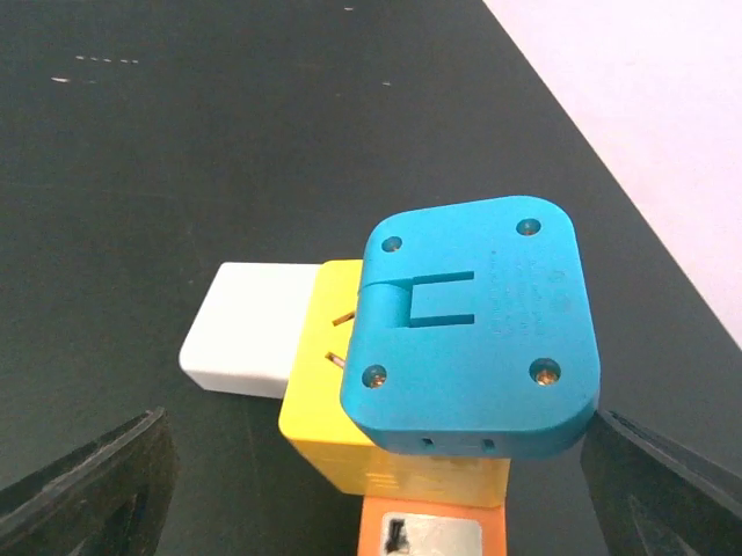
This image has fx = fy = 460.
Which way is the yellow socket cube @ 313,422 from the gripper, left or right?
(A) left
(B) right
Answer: (A)
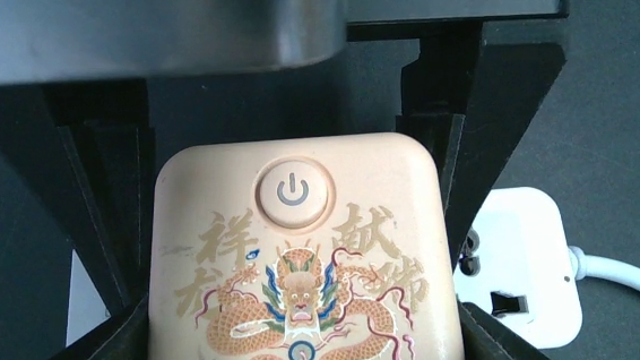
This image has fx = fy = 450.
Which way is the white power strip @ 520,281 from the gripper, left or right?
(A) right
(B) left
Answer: (A)
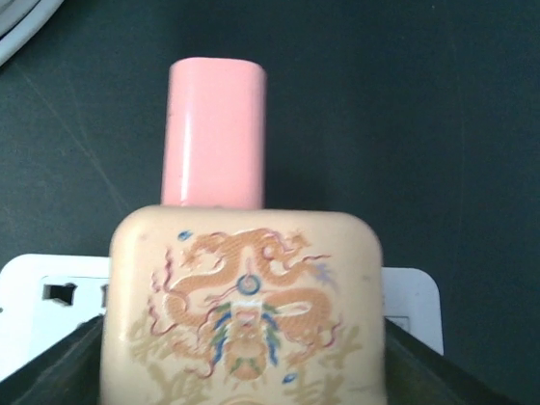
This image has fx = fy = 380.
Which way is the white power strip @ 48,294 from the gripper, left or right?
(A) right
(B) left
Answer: (B)
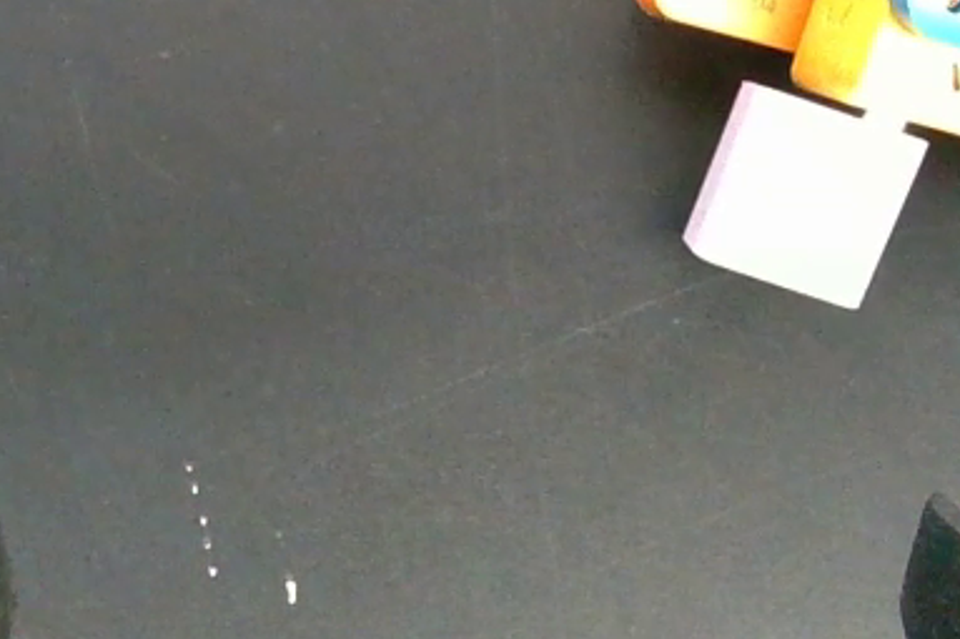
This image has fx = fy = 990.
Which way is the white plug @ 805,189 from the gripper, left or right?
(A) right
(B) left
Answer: (A)
